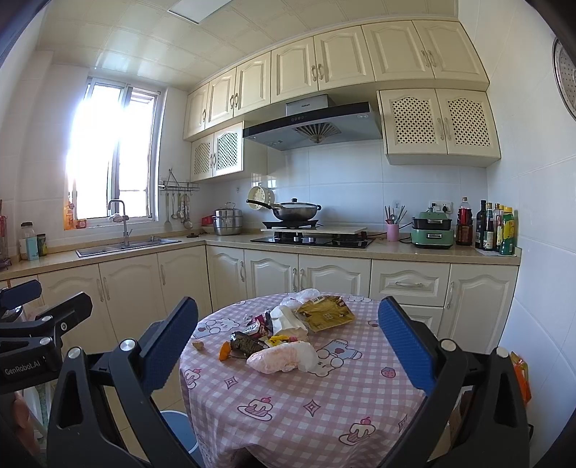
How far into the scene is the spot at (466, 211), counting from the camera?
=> About 1032 mm from the camera.
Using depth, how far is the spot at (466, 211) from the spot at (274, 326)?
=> Straight line: 1293 mm.
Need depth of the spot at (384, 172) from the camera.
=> The spot at (384, 172) sits about 1502 mm away.
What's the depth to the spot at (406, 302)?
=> I'd estimate 970 mm.
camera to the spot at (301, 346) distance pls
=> 381 mm or so.
